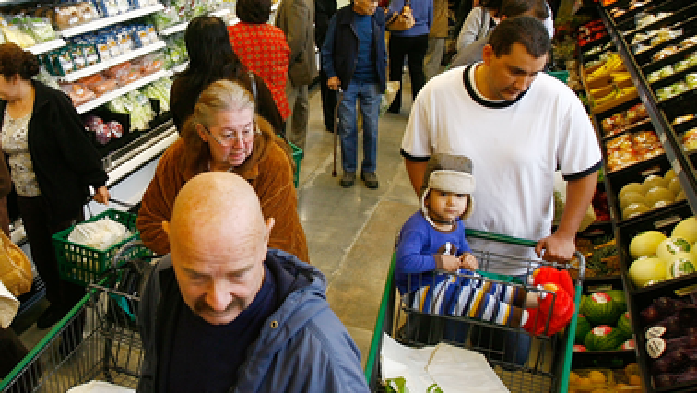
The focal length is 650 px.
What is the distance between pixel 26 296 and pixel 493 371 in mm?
2661

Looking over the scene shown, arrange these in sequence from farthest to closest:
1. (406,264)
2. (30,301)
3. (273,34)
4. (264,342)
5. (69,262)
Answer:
(273,34) → (30,301) → (69,262) → (406,264) → (264,342)

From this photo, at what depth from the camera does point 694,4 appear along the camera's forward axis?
19.5 ft

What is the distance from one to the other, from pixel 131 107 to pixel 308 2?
5.77 ft

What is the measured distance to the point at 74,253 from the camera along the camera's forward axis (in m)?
2.85

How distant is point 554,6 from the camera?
9.62 m

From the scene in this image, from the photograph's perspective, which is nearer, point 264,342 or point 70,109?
point 264,342

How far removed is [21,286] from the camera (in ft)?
9.12

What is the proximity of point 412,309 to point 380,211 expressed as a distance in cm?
292

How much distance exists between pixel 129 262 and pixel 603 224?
301 cm

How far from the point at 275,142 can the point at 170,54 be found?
378 cm

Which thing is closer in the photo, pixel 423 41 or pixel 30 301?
pixel 30 301

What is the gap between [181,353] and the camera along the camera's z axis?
60.7 inches

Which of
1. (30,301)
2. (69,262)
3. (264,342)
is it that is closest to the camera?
(264,342)

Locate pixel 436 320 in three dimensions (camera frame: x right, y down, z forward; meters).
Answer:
(0.33, 0.49, 2.73)

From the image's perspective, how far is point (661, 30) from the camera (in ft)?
18.2

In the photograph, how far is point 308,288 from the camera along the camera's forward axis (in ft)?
4.86

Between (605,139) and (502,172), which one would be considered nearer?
(502,172)

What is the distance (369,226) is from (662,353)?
2647 millimetres

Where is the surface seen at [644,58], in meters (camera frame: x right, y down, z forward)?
(2.13, -1.03, 5.12)

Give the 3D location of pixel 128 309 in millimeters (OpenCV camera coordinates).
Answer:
(-808, 411, 2318)

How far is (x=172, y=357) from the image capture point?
156cm

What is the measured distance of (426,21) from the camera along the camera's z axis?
6.66 metres
